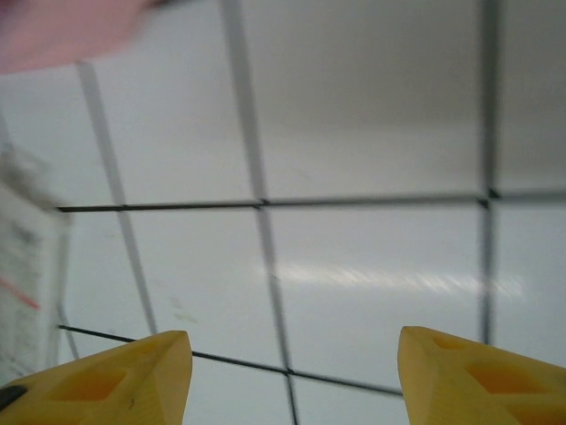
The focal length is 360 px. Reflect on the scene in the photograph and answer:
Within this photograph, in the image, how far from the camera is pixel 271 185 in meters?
0.174

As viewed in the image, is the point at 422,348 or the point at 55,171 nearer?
the point at 422,348

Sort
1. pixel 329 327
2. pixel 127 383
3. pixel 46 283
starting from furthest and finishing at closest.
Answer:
1. pixel 46 283
2. pixel 329 327
3. pixel 127 383

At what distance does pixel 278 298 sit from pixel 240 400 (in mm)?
87

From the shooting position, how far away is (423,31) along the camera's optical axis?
0.425 feet

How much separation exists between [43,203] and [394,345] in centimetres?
24.4

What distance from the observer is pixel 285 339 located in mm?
198

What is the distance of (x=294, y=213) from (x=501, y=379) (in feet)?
0.377

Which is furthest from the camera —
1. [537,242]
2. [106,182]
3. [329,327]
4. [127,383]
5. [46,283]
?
[46,283]

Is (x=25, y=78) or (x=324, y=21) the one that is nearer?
(x=324, y=21)

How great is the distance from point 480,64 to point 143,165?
0.170 m

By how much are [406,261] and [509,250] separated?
0.129ft

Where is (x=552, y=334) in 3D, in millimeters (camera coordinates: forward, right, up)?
(141, 108, -49)

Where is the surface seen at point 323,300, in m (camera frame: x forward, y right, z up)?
(0.180, 0.020, -0.044)

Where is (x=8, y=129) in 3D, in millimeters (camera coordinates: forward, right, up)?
(246, -189, 57)

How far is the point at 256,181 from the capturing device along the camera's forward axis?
0.579ft

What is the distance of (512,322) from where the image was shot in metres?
0.146

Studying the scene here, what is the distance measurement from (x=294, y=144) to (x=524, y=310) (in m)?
0.118

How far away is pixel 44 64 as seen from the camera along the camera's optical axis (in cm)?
21.3

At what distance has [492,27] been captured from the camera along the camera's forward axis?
12.1 centimetres

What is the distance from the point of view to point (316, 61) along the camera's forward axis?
5.84 inches

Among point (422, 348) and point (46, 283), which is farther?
point (46, 283)

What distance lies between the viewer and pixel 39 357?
1.004 ft
